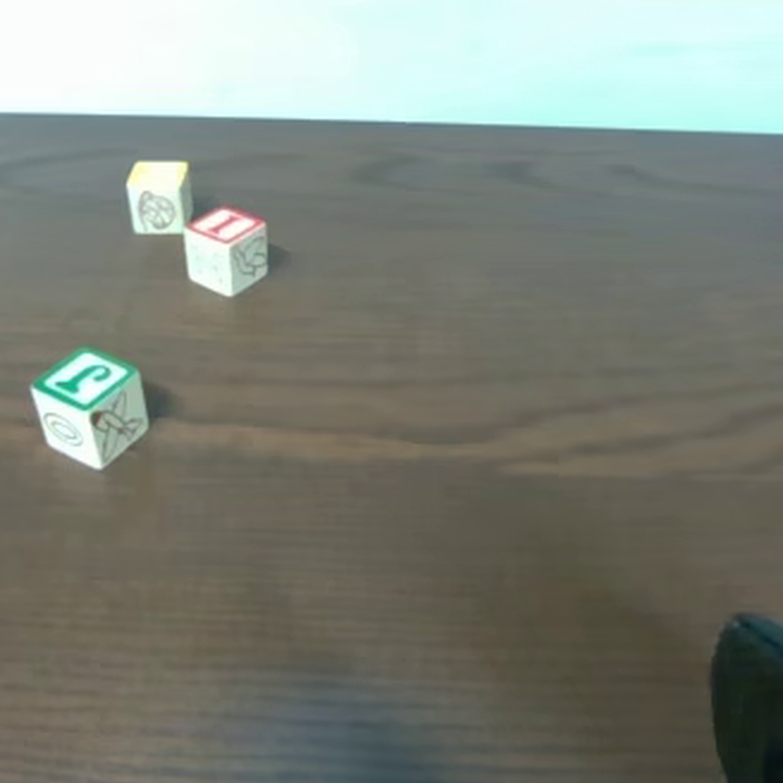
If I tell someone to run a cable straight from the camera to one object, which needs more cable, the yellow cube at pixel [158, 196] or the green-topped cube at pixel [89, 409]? The yellow cube.
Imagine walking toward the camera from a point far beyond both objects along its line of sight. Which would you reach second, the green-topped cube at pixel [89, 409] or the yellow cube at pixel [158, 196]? The green-topped cube.
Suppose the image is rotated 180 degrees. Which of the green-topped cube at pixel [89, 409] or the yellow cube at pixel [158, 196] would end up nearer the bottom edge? The yellow cube.
